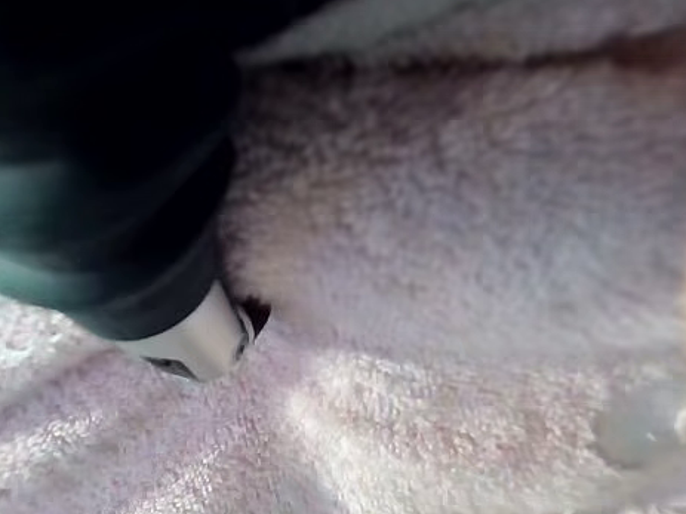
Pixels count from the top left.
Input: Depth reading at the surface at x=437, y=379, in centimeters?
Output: ~10.9cm
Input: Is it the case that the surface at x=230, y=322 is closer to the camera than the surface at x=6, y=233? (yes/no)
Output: No
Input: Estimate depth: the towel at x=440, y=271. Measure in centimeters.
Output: ~10.6cm
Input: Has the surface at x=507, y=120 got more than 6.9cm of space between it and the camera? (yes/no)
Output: Yes
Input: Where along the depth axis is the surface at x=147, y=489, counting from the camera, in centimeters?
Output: ~10.3cm
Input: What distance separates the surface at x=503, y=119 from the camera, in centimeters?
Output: ~10.2cm
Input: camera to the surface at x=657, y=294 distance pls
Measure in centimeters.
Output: ~11.7cm
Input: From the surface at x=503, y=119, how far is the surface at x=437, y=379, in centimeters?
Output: ~5.9cm
